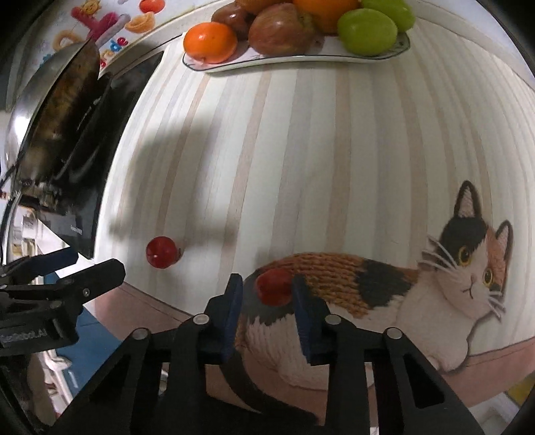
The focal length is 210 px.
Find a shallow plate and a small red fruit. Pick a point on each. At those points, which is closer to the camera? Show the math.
Shallow plate: pixel (294, 60), depth ≈ 15.2 cm
Small red fruit: pixel (274, 286), depth ≈ 12.8 cm
Comparison: 12.8 < 15.2
Closer: small red fruit
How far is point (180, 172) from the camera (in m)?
0.19
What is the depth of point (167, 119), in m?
0.21
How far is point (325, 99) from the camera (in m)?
0.15
